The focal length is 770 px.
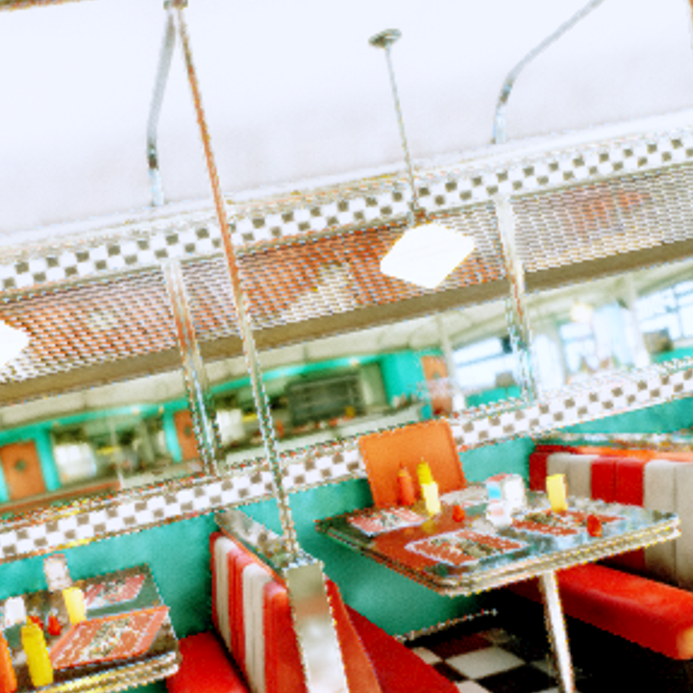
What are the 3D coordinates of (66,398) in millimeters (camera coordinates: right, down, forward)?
(-1549, 287, 4062)

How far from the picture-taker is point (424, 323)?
4.78 m

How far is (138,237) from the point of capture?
13.8 feet

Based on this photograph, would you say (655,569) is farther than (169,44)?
Yes

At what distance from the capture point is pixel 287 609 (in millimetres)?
2700

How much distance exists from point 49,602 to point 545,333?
130 inches

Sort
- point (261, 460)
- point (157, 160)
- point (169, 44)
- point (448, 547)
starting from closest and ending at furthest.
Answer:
1. point (169, 44)
2. point (448, 547)
3. point (157, 160)
4. point (261, 460)

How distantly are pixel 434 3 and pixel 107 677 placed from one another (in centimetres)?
294

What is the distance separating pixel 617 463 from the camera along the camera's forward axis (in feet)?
13.5

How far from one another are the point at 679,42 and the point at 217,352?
309cm

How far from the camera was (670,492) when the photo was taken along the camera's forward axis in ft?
12.3

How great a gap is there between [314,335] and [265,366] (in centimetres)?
32

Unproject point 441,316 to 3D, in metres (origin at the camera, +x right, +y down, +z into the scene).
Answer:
(0.53, -0.14, 4.82)

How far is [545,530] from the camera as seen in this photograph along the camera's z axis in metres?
3.29

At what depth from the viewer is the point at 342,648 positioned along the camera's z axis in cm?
276

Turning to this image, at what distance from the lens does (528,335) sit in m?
4.95

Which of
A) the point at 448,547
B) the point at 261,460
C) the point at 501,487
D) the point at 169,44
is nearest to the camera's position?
the point at 169,44

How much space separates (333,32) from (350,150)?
1086 mm

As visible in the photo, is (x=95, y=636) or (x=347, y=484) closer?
(x=95, y=636)

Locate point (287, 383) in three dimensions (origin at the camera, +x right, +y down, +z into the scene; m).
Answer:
(-0.36, 0.23, 4.47)

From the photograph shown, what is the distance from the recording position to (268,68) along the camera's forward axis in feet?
12.0

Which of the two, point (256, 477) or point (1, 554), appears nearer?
point (1, 554)

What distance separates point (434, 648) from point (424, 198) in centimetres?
265
